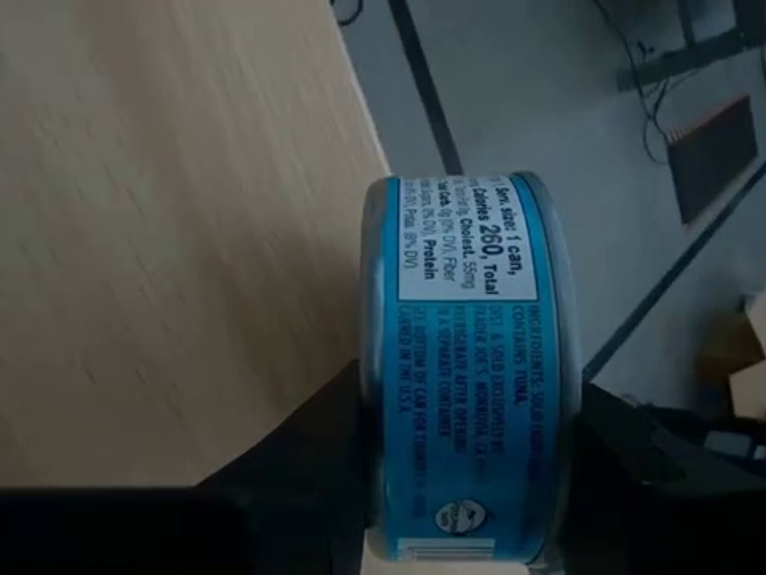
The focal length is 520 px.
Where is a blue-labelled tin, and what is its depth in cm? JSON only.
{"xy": [469, 366], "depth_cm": 7.8}
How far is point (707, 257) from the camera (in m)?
2.479
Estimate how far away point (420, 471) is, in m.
0.078
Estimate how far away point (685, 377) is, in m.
2.301
